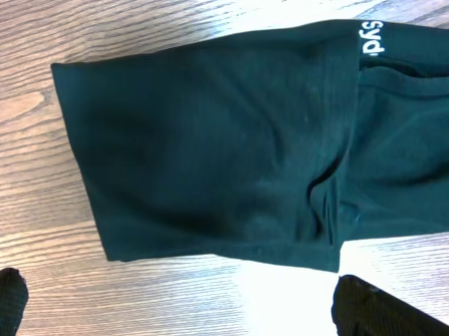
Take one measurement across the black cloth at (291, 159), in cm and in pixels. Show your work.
Actual size ≈ 20.0 cm
Edges: (273, 30), (306, 266)
Size in the image = √((306 - 273)² + (266 - 30)²) = 238 px
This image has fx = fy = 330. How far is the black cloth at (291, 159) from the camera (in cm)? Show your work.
Depth = focal length · actual size / size in the image = 330 · 20.0 / 238 = 27.7 cm
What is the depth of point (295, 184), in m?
0.263
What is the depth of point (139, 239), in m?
0.297
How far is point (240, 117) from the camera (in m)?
0.251
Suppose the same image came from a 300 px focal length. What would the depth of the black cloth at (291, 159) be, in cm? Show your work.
Depth = focal length · actual size / size in the image = 300 · 20.0 / 238 = 25.2 cm
